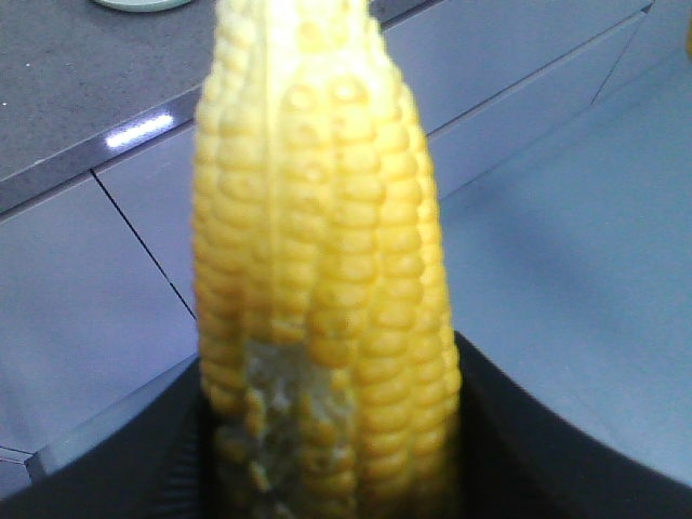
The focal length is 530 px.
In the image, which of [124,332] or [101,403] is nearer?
[124,332]

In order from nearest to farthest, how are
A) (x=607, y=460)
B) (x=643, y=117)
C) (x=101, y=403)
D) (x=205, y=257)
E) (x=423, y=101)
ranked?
(x=607, y=460) < (x=205, y=257) < (x=423, y=101) < (x=101, y=403) < (x=643, y=117)

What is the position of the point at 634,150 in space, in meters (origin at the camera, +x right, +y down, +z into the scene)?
(0.863, -0.238, 1.548)

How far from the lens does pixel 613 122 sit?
1594 mm

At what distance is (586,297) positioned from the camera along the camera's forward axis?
1359 mm

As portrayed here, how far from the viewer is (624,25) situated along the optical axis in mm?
1185

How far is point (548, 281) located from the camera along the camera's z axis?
1385 millimetres

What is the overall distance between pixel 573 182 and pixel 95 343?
1278 mm

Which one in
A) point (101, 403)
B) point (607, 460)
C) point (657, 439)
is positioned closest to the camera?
point (607, 460)

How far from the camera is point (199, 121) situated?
0.300ft

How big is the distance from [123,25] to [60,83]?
10.3 cm

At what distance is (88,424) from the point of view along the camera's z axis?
45.11 inches

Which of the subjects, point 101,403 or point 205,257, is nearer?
point 205,257

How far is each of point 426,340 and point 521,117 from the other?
1270mm

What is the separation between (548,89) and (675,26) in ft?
1.581

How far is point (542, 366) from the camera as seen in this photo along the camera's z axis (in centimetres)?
128.1

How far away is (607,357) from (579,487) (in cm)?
139.4

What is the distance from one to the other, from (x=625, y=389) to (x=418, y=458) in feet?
4.507

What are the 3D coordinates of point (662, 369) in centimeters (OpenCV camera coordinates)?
(77.3, 31.8, 126.8)

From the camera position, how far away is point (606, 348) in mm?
1294

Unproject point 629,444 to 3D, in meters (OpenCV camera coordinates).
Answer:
(0.654, 0.465, 1.189)

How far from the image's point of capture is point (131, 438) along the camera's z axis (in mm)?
80

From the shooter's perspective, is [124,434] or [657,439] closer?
[124,434]
